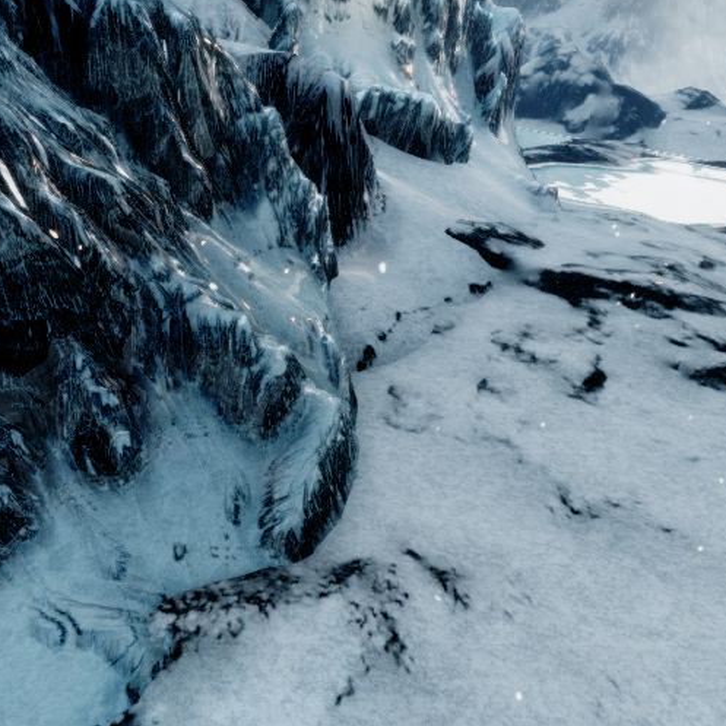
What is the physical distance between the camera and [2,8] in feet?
13.5

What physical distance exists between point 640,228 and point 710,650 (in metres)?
13.0

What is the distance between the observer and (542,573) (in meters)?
4.27

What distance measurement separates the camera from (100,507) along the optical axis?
3340mm

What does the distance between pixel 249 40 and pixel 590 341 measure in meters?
10.7

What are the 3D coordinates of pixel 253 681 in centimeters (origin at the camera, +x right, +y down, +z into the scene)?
(-72, 205, 300)

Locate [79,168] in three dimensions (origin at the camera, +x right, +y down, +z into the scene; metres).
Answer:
(-2.28, -1.56, 3.55)

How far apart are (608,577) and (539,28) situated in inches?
3593

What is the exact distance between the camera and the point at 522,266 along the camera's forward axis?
385 inches

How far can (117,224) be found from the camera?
3.78 meters

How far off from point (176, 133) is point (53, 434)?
3622mm

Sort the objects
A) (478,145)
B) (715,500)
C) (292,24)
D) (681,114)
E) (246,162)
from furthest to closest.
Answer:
(681,114), (478,145), (292,24), (246,162), (715,500)

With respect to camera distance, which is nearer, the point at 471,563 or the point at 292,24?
the point at 471,563

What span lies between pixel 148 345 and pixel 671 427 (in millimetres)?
6245

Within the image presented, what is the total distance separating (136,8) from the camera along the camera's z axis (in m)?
4.70

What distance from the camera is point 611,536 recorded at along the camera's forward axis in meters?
4.70

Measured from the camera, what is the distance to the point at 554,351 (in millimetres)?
7224

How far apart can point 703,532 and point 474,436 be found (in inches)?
90.4

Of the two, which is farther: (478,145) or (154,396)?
(478,145)

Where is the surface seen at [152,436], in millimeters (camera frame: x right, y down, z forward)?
(-1730, 595, 3707)

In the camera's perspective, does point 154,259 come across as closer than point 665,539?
Yes

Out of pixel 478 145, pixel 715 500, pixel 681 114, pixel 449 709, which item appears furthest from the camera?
pixel 681 114

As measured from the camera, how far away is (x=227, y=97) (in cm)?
588
